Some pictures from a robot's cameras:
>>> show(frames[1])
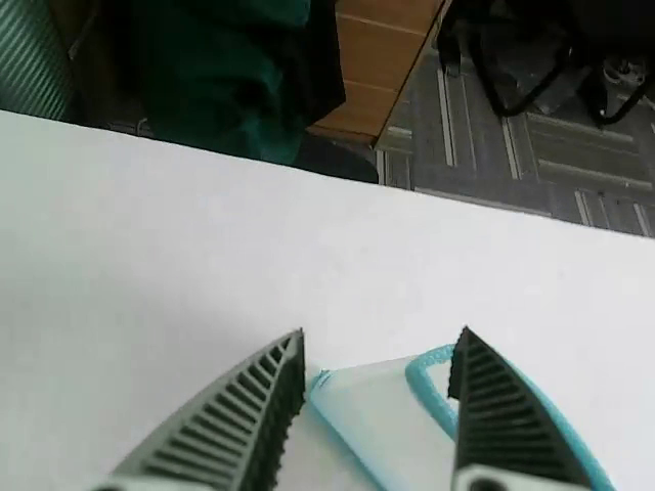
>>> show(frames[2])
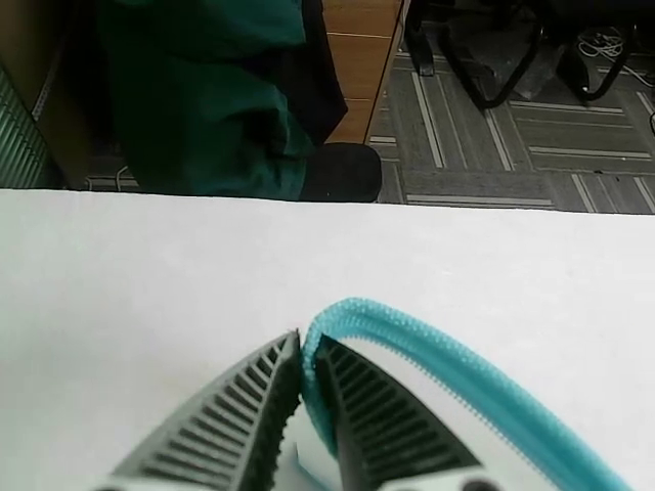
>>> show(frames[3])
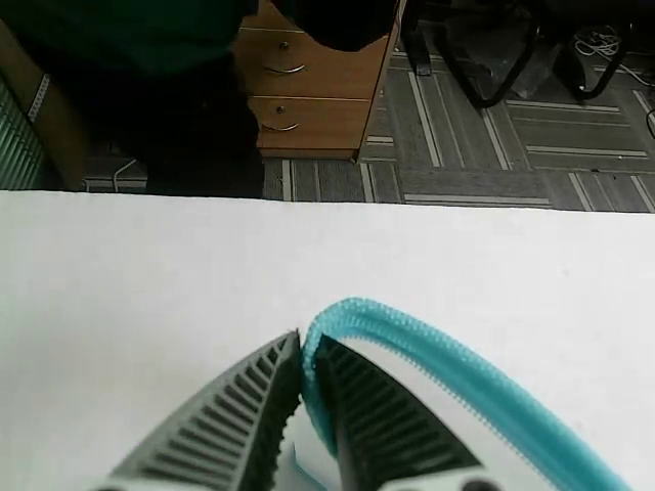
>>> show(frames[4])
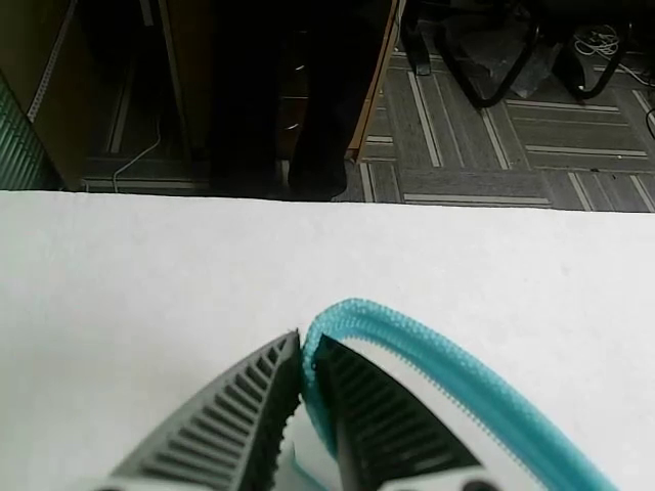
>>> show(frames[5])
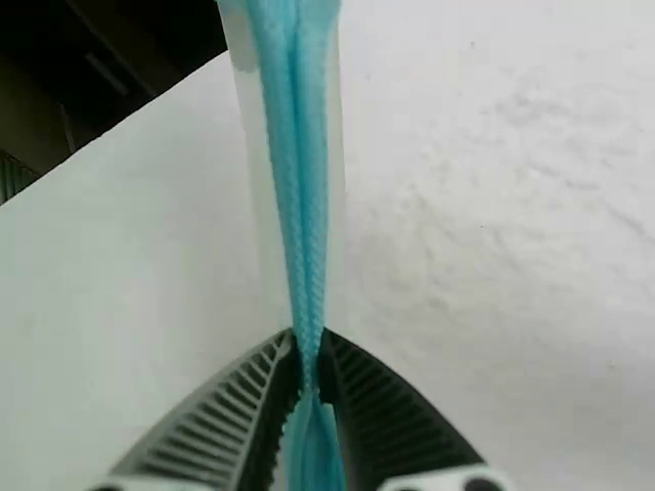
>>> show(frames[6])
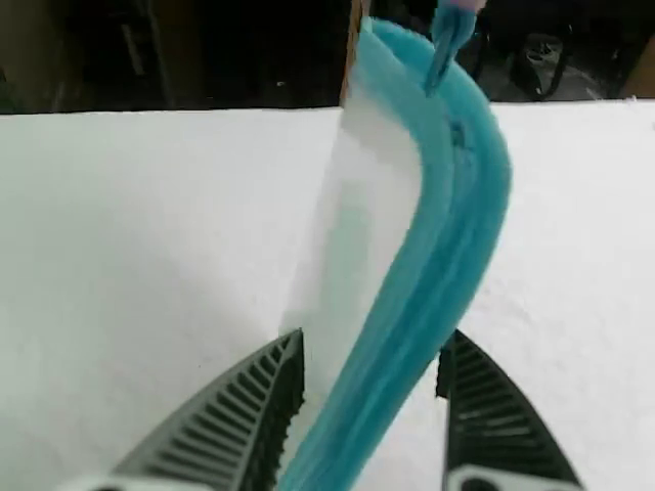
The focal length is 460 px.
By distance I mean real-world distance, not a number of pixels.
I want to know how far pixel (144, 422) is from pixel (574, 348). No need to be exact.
275mm

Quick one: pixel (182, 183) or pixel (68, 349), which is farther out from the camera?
Pixel (182, 183)

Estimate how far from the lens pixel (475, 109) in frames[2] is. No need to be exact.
1653mm

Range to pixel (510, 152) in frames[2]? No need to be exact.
1575mm

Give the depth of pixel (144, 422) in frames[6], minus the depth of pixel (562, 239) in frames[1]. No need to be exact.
-206mm

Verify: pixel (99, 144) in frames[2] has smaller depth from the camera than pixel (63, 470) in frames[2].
No

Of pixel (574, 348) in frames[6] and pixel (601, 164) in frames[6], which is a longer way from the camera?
Pixel (601, 164) in frames[6]

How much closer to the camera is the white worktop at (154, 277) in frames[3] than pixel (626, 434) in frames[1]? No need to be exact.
71mm

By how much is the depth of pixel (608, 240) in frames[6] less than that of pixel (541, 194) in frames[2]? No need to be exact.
1128mm

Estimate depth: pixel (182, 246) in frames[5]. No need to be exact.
341mm

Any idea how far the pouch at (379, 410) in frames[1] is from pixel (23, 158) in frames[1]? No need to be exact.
339mm

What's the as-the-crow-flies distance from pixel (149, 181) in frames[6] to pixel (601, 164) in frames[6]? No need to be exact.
405mm

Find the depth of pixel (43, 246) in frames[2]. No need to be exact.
311mm

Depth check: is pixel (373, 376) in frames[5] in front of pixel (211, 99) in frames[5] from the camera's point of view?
Yes

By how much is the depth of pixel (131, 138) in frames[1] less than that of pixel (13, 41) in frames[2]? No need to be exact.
485mm

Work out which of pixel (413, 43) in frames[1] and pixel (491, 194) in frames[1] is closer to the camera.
Pixel (413, 43) in frames[1]

